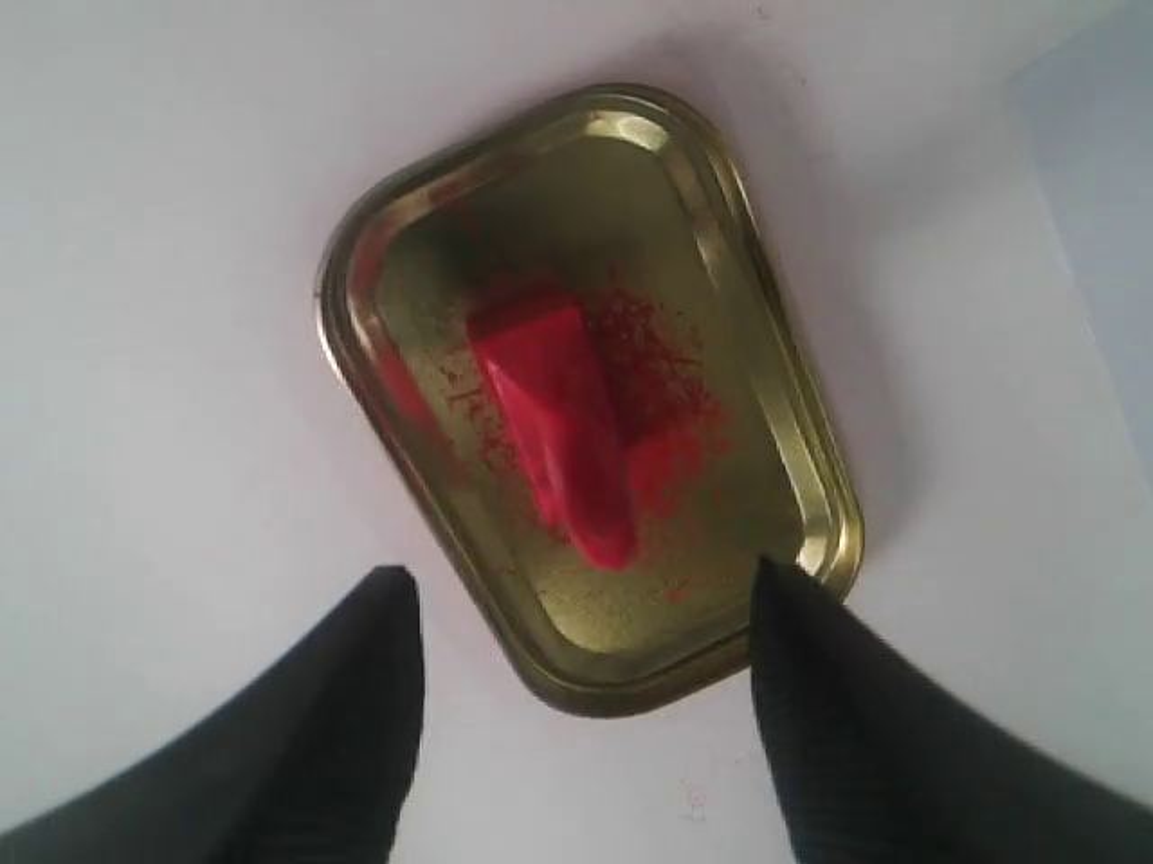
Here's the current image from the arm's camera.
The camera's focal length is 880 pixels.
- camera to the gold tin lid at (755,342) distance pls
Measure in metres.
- 0.186 metres
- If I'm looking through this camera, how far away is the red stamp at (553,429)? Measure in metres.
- 0.147 metres
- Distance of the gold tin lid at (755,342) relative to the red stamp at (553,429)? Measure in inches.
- 2.3 inches
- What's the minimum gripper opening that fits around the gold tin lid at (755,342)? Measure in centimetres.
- 8.5 centimetres
